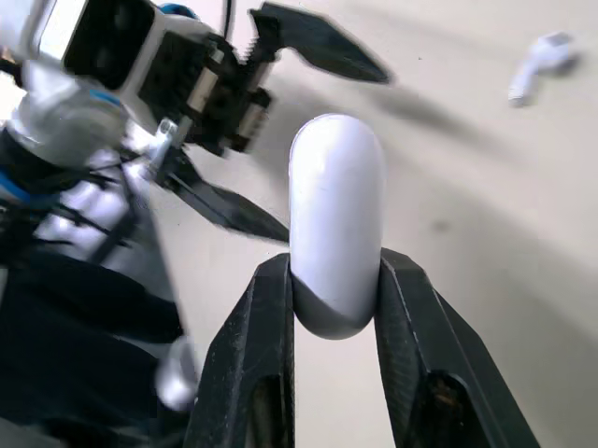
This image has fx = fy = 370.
The distance between the lens and the spot at column 320, row 173 is 7.5 cm.
The straight-line distance between the spot at column 52, row 149 and the earbud case at column 336, row 196 is 25.6 cm.
The estimated distance from the spot at column 338, row 155 to the spot at column 442, row 119 is 13.4 cm.
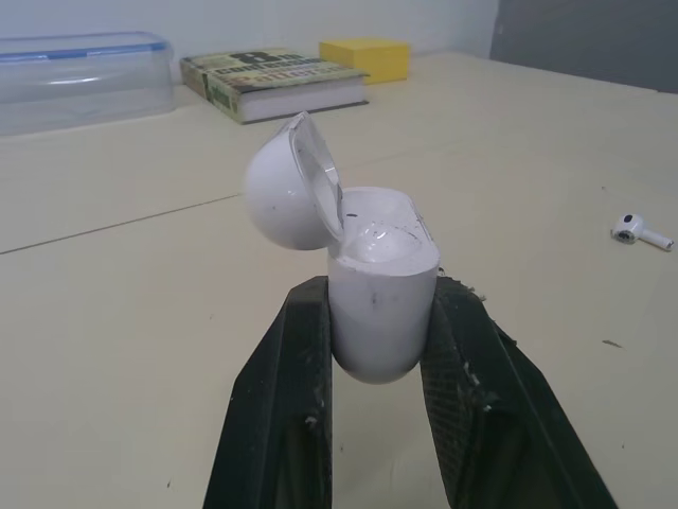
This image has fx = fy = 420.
The distance between the lens and the spot at column 385, row 215 is 8.4 cm.
The straight-line distance between the spot at column 594, row 355 and the white earbud case at column 375, row 292 is 14.6 cm.
The estimated distance from the spot at column 461, row 53 to the spot at column 405, row 213 is 86.4 cm.
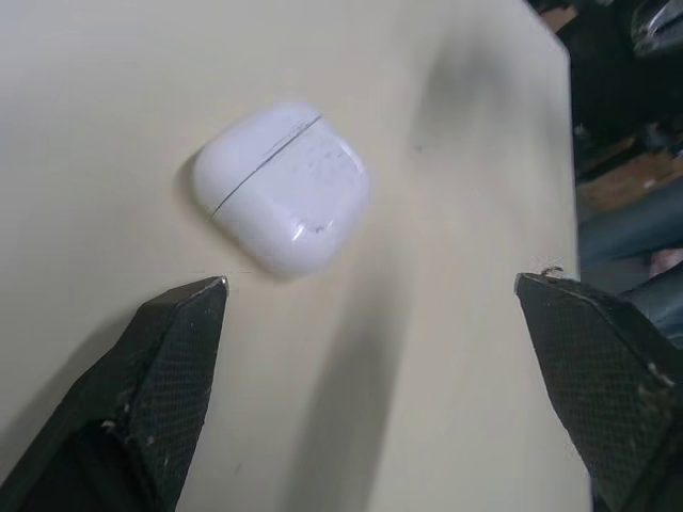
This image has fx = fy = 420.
The distance between the lens and the case at column 284, row 186 is 10.4 cm.
The straight-line distance between the case at column 284, row 186 and the spot at column 594, row 474 is 8.6 cm.
The estimated distance from the spot at column 252, row 269 to the spot at column 338, row 413 is 4.3 cm.
